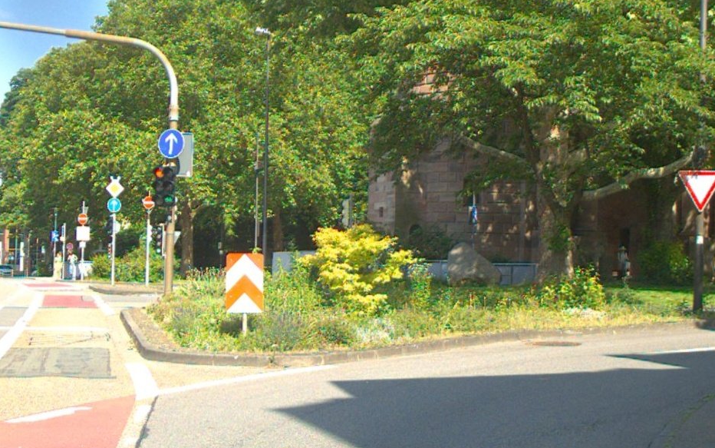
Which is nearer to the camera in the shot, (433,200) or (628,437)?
(628,437)

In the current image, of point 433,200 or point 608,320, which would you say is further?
point 433,200

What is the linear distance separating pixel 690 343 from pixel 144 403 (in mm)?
10131

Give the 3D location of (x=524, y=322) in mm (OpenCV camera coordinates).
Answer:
(2723, 1534, 20485)

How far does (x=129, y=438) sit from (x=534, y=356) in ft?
28.1

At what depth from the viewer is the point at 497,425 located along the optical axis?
35.9ft

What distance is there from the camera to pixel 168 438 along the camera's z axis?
389 inches

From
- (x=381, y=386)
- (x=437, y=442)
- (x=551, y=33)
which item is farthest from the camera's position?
(x=551, y=33)

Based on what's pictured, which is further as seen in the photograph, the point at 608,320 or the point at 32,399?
the point at 608,320

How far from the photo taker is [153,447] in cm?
943

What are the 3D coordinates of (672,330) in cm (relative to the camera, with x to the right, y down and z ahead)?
(535, 172, 2152)

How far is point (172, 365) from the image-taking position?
15576 mm

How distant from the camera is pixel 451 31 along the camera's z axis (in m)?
20.1

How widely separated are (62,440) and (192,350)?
6.68 metres

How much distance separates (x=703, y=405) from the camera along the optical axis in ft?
38.8

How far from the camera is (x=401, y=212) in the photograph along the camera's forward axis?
202 feet

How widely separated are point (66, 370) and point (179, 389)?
2.49 metres

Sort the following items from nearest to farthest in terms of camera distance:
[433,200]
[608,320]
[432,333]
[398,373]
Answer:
[398,373] → [432,333] → [608,320] → [433,200]

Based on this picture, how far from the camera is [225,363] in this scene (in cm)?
1574

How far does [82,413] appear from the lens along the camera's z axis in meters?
11.2

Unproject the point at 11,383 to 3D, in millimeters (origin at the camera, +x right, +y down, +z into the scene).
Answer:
(-3859, 1689, 13550)

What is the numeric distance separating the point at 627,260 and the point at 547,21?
141ft

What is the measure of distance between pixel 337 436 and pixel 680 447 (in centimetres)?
265
